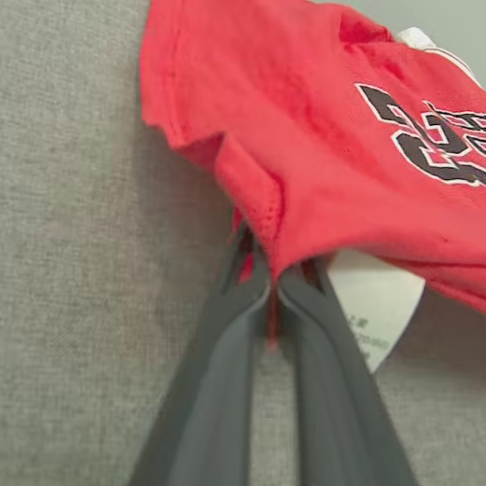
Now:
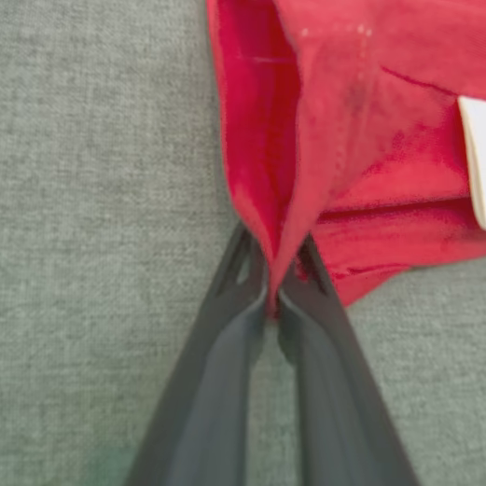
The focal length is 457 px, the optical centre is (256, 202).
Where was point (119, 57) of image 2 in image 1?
[25, 445]
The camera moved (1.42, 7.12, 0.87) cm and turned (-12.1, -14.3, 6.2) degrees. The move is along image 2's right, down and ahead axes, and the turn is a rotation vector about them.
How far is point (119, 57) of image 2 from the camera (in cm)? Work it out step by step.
Match in image 1: (25, 445)
Lens distortion: small
Without the rotation = (25, 445) rotated by (12.1, 14.3, -6.2) degrees = (185, 333)
Parallax in y = 333 - 57 = 276 px
Pixels from centre = 333 - 202 = 131 px
Depth = (focal length * move down - pixels from centre * move ahead) / parallax = (457 * 7.12 - 131 * 0.87) / 276 = (3253.84 - 113.97) / 276 = 3139.87 / 276 = 11.4 cm
